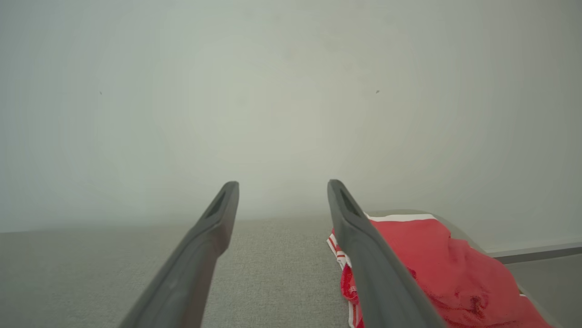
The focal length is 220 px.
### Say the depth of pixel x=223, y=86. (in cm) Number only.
45.0

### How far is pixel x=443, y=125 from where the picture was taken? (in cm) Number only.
47.8

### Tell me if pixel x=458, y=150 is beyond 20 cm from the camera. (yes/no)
yes

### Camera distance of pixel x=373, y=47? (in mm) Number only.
422

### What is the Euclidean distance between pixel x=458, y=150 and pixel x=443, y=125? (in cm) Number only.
7.5

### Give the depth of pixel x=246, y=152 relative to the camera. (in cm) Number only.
50.5

